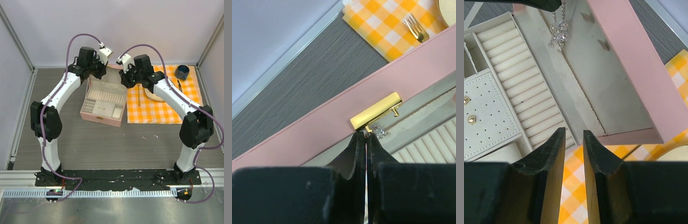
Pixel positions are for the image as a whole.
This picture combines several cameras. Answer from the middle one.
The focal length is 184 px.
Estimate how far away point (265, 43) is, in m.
0.35
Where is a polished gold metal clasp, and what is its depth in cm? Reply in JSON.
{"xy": [376, 111], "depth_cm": 10.5}
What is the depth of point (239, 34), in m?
0.30
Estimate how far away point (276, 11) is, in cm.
32.3
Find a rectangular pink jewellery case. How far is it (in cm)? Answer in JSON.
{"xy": [313, 135], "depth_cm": 11.3}
